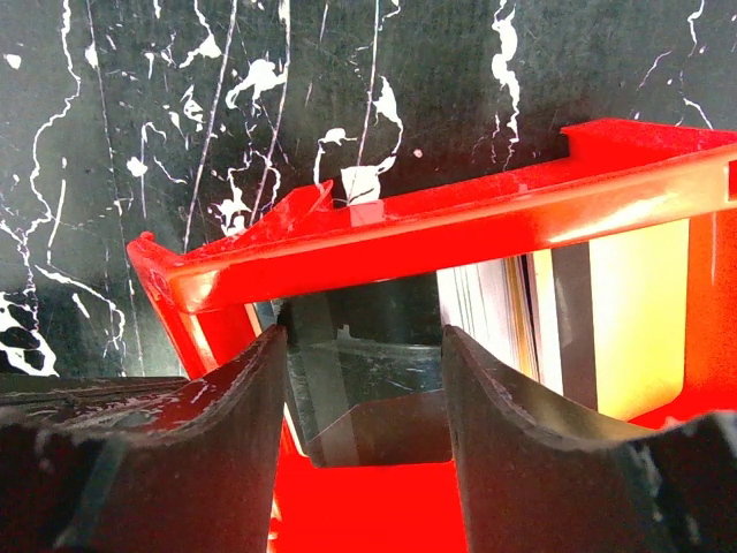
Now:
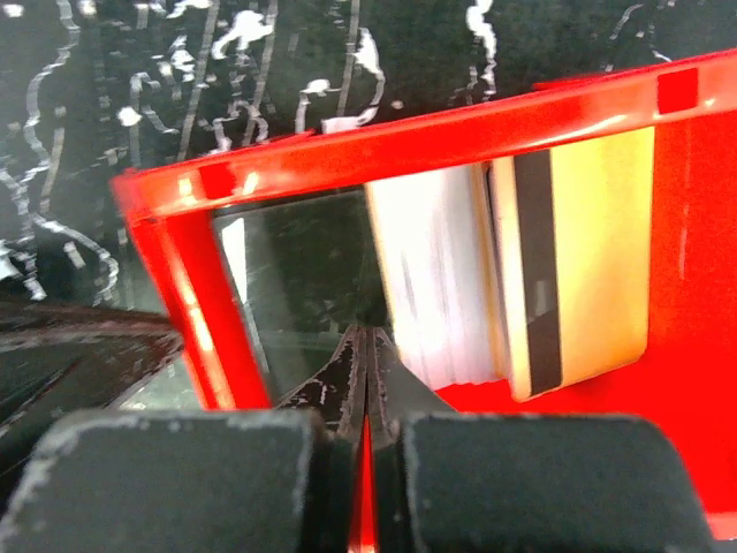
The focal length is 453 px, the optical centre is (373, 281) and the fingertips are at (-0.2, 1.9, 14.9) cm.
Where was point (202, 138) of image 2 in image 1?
[213, 188]
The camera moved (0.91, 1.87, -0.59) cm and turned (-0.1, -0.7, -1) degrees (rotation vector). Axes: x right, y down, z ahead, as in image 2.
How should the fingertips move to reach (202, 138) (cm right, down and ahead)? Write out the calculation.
In image 1: (213, 188)
Lens distortion: small
Corrected for the turn = (213, 188) rotated by (0.1, 0.7, 1) degrees = (221, 185)
Shift in y = 185 - 138 = 47 px
Pixels from centre = 185 - 281 = -96 px
Depth = (focal length · move down - pixels from centre · move ahead) / shift = (453 · 1.87 - (-96) · (-0.59)) / 47 = (847.11 - 56.64) / 47 = 790.47 / 47 = 16.8 cm
Right of the camera = (x - centre x) · depth / focal length = (202 - 373) · 16.8 / 453 = -6.3 cm
Down from the camera = (y - centre y) · depth / focal length = (138 - 281) · 16.8 / 453 = -5.3 cm
Offset = (right, down, depth) - fingertips = (-6.3, -5.3, 16.8) - (-0.2, 1.9, 14.9) = (-6.1, -7.2, 1.9) cm
Between the fingers? no
